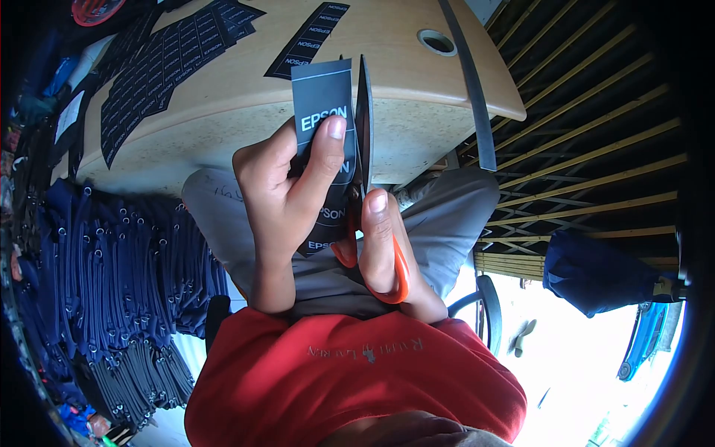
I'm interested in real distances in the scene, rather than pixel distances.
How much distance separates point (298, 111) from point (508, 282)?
135.0 cm

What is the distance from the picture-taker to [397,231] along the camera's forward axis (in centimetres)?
18.0

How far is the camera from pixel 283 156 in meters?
0.126

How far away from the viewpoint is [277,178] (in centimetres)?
13.1

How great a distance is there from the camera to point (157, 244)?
571 mm

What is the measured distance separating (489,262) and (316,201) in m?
0.999

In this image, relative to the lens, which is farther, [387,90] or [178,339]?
[178,339]

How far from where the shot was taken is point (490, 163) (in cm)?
24.0

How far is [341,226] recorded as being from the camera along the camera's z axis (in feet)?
0.635

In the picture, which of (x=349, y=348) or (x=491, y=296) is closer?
(x=349, y=348)

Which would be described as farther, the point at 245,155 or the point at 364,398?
the point at 364,398

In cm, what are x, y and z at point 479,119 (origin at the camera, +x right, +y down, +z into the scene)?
(18.1, -14.1, 24.2)

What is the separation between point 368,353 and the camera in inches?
10.98

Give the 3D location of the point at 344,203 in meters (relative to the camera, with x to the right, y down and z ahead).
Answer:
(0.000, -0.017, 0.174)

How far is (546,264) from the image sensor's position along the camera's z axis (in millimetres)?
453

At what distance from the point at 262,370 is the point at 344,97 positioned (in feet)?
0.847

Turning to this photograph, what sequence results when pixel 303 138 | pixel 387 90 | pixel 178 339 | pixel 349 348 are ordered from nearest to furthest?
pixel 303 138 → pixel 387 90 → pixel 349 348 → pixel 178 339

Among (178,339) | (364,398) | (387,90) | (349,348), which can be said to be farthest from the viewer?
(178,339)

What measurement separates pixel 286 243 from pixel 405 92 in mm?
232

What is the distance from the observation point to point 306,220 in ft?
0.509

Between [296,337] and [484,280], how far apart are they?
1.326 ft

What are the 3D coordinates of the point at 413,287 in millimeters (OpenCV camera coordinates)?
(69, 62, 216)

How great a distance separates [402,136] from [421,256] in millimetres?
245
